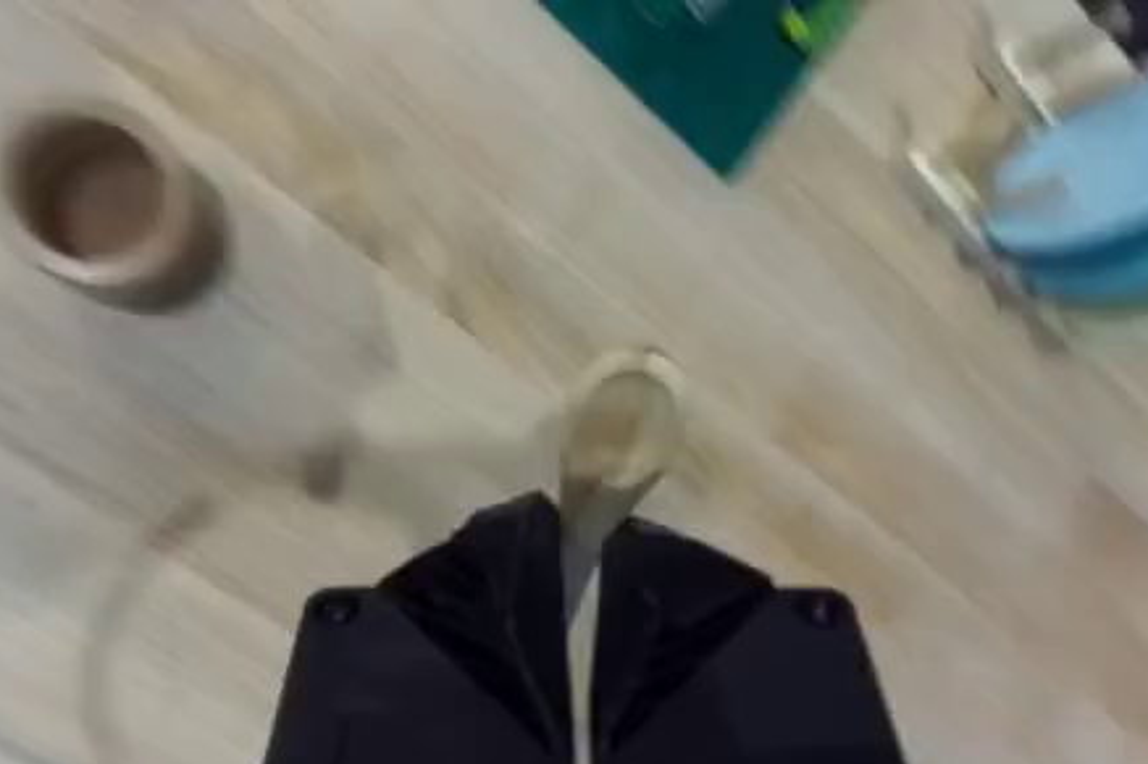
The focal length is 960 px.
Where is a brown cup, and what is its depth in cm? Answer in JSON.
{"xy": [114, 211], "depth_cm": 34.1}
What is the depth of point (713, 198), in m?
0.420
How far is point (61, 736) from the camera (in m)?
0.352
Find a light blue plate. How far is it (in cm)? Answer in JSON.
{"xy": [1146, 148], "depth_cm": 39.4}
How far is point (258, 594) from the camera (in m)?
0.371
